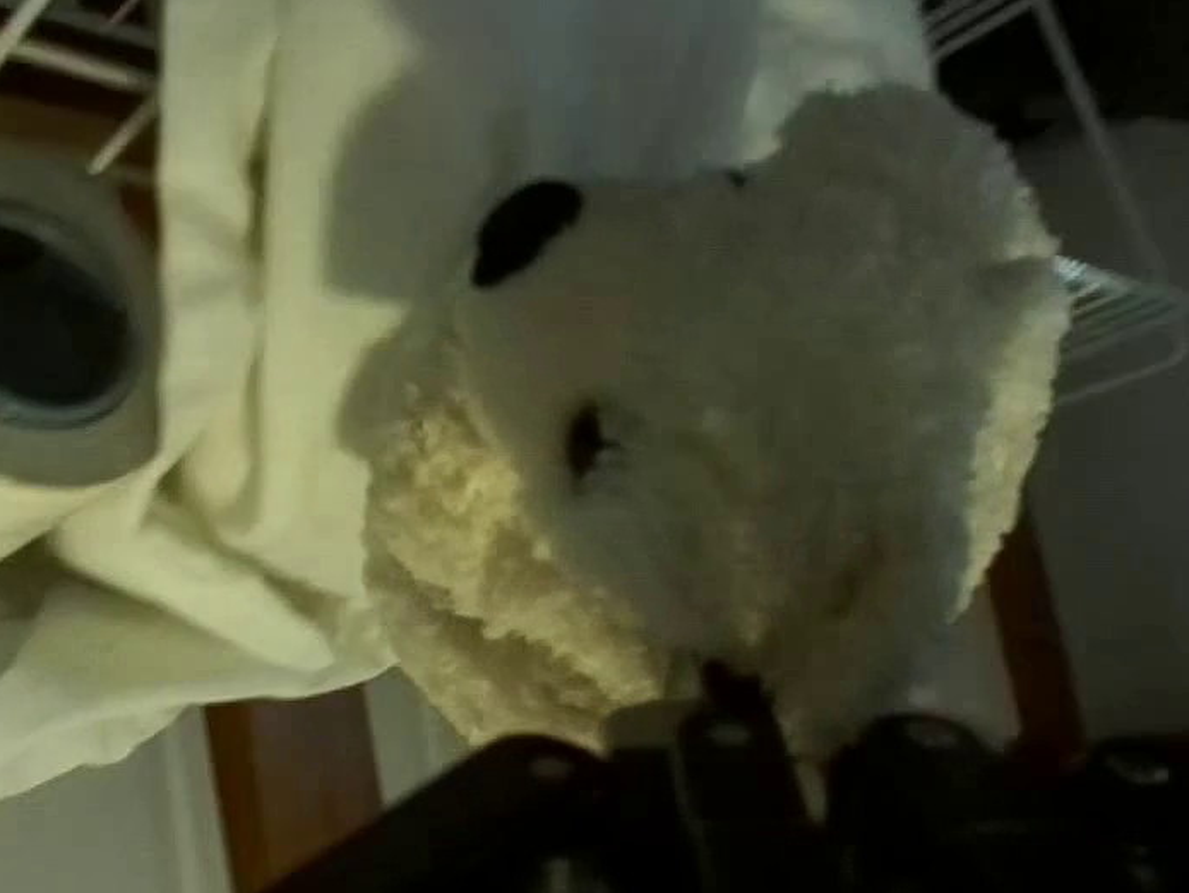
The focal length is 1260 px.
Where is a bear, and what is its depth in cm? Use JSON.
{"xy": [787, 359], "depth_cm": 14.6}
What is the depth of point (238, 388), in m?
0.213
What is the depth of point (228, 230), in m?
0.187
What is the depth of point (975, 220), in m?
0.148
